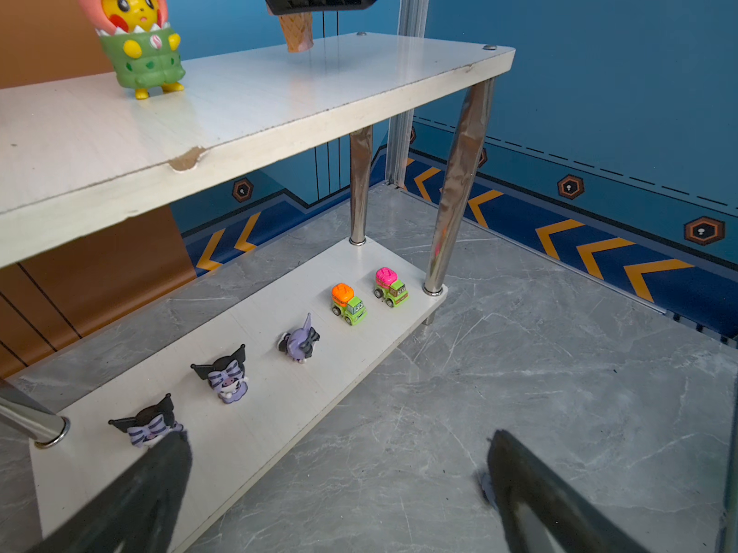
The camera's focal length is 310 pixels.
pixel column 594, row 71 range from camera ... 21.6 in
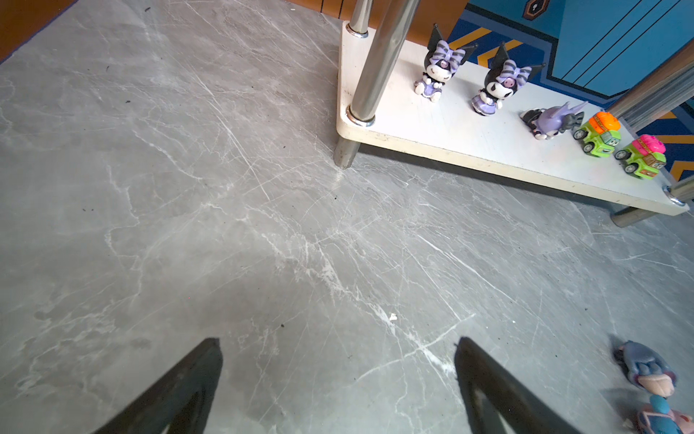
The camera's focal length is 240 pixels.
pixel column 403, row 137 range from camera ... 9.5 in
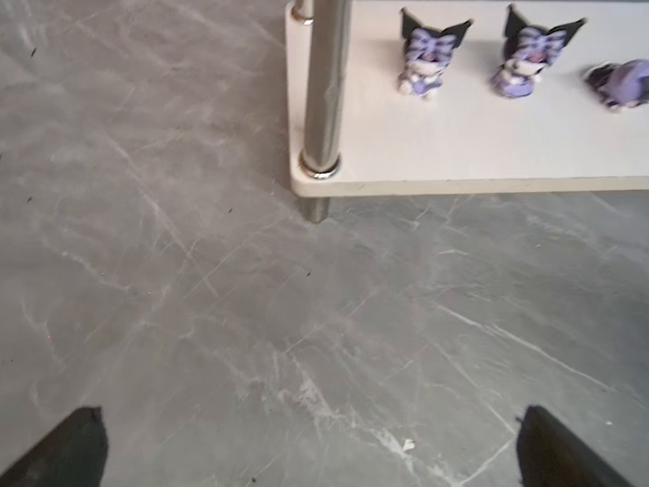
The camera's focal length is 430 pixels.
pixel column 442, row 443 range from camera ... 11.5 in
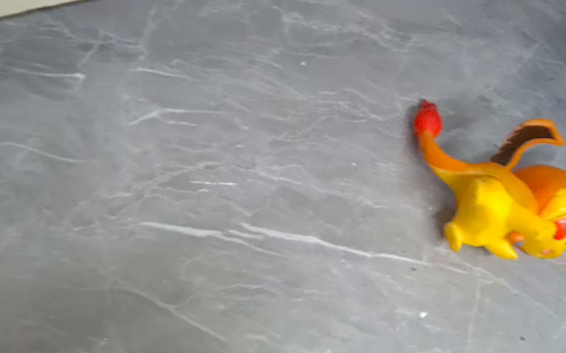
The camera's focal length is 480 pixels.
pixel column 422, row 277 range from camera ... 8.4 in
